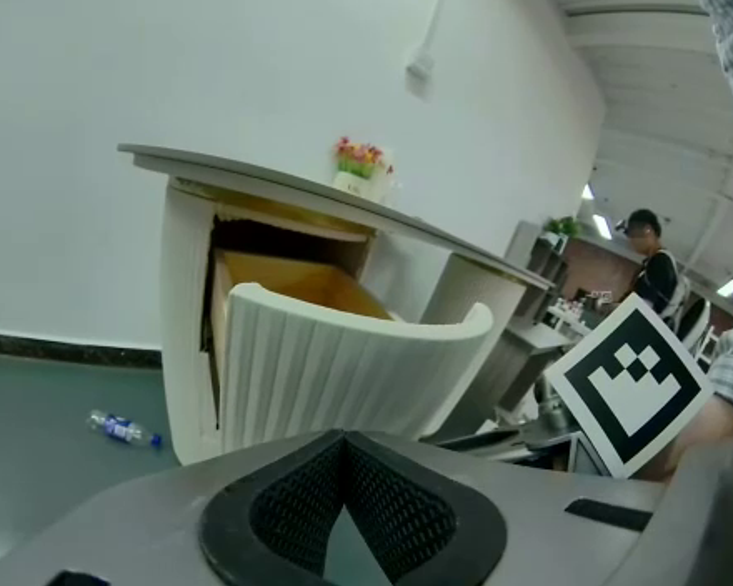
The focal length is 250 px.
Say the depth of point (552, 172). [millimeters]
Point (552, 172) sits about 1358 mm away.
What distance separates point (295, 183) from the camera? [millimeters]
The camera is 199 mm from point (295, 183).
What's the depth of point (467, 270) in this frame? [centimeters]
Somewhere near 74.9 cm.
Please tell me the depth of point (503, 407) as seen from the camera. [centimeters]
Estimated at 162.5 cm.
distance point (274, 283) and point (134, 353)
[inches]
Straight line: 30.4 in.
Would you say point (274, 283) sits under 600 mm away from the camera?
Yes
